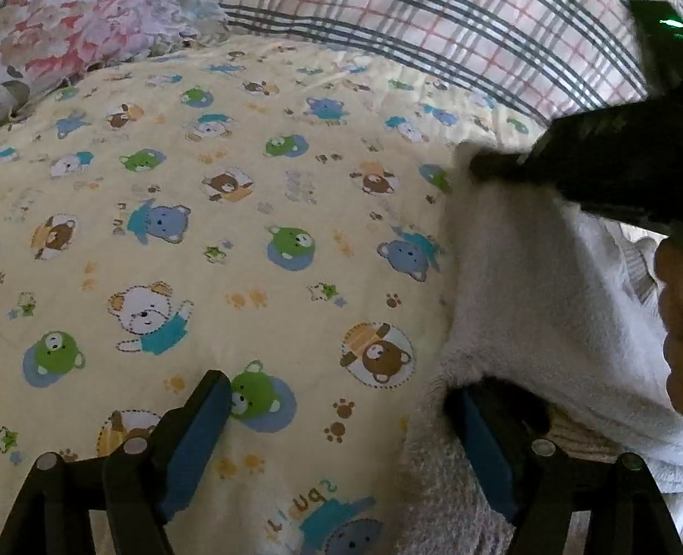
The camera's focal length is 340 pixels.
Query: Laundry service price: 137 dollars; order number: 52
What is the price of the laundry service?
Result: 137 dollars
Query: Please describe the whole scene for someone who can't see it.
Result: A soft, fuzzy garment lies on a sheet printed with cartoon bears and paw prints. Checked fabric and a pink flowery fabric are at the back. Dark gripper jaws show at the bottom, and another dark gripper with a hand beside it reaches in from the right.
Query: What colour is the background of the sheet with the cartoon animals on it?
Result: The sheet has a pale yellow background.
Query: Check if the spot at <435, 18> is closer to camera than the bed at <234, 246>. Return a boolean.
Result: false
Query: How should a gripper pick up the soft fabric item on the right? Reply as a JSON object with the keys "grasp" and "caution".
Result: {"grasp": "pinch a raised fold of the fabric between the jaws", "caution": "lift slowly and avoid catching the sheet underneath"}
